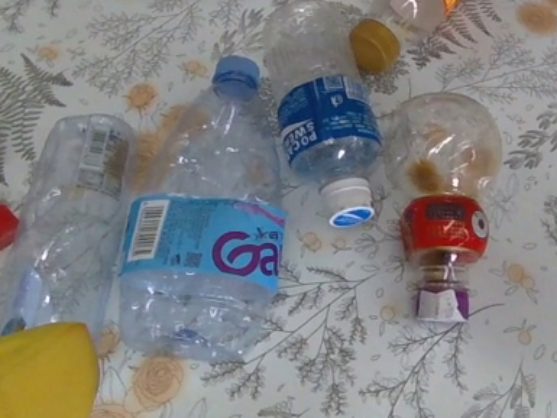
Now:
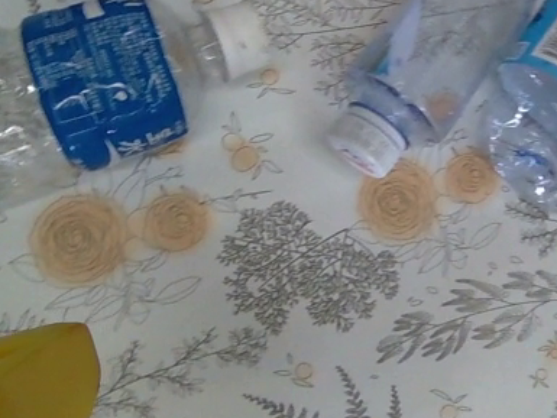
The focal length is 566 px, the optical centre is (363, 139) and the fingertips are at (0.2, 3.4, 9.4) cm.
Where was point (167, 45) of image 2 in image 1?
out of view
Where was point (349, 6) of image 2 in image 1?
out of view
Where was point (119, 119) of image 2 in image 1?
out of view
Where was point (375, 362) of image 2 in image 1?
out of view
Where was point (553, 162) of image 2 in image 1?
[211, 324]
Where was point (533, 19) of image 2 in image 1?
[126, 227]
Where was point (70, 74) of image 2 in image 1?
out of view
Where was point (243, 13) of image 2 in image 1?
out of view
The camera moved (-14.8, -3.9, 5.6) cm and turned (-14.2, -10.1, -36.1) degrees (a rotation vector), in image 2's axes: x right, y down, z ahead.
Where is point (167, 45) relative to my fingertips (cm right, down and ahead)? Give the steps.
Same point in image 1: out of view, so can't triangulate
Estimated depth ≈ 21.4 cm
Right of the camera = (x - centre x) × depth / focal length = (167 - 363) × 21.4 / 566 = -7.4 cm
Down from the camera = (y - centre y) × depth / focal length = (45 - 139) × 21.4 / 566 = -3.6 cm
Offset = (right, down, depth) - fingertips = (-7.4, -3.6, 21.4) - (0.2, 3.4, 9.4) = (-7.6, -7.0, 12.0) cm
Would closing now pinch that exact spot? no
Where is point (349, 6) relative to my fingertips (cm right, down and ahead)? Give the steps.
Same point in image 1: out of view, so can't triangulate
Estimated depth ≈ 29.6 cm
Right of the camera = (x - centre x) × depth / focal length = (349 - 363) × 29.6 / 566 = -0.7 cm
Down from the camera = (y - centre y) × depth / focal length = (6 - 139) × 29.6 / 566 = -7.0 cm
Offset = (right, down, depth) - fingertips = (-0.7, -7.0, 29.6) - (0.2, 3.4, 9.4) = (-0.9, -10.4, 20.2) cm
Would closing now pinch that exact spot? no
